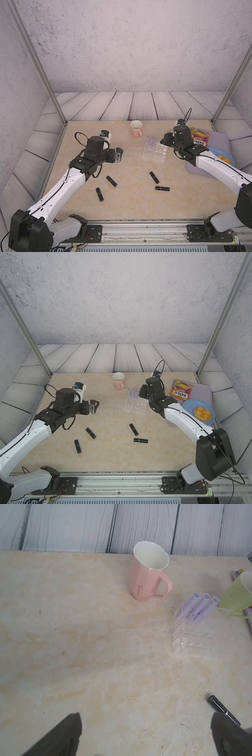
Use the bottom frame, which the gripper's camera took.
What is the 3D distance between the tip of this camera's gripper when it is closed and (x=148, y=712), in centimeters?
20.7

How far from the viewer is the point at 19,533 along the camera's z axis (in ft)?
1.219

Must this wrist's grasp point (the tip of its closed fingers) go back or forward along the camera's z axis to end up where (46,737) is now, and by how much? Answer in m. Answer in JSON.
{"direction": "back", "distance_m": 0.020}

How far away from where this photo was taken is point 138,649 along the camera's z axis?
0.328 metres

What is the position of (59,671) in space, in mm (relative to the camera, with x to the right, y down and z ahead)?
(-125, 77, 283)

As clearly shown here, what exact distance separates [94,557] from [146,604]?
0.670 ft

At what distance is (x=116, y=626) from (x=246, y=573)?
391 millimetres

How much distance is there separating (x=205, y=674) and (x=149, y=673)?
14.7 centimetres

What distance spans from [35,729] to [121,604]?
28.5cm

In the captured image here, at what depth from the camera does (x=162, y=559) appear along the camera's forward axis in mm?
330

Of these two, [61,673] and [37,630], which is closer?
[61,673]

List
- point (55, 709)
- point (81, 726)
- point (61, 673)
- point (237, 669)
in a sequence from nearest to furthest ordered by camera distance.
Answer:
point (81, 726), point (55, 709), point (61, 673), point (237, 669)

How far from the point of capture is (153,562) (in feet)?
1.109

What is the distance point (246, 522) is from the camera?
512mm

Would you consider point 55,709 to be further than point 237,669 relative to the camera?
No

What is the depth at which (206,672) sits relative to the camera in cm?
32.6

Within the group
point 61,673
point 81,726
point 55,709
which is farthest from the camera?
point 61,673

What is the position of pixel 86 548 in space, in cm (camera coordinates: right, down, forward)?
(-11.0, -22.1, 43.6)

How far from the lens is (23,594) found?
0.347 metres

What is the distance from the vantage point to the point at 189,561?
1.693 feet

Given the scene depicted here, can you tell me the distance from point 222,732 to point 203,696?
0.903ft

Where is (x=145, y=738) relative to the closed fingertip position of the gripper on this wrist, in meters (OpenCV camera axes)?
(0.025, 0.133, 0.158)

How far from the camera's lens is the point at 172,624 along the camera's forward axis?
37.4 centimetres

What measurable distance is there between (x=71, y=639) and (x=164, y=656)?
0.215 meters

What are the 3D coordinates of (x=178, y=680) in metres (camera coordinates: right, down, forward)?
(0.121, 0.109, 0.307)

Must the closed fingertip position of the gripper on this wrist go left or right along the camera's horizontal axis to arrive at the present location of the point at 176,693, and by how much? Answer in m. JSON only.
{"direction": "right", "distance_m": 0.100}

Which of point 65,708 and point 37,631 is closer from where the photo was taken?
point 65,708
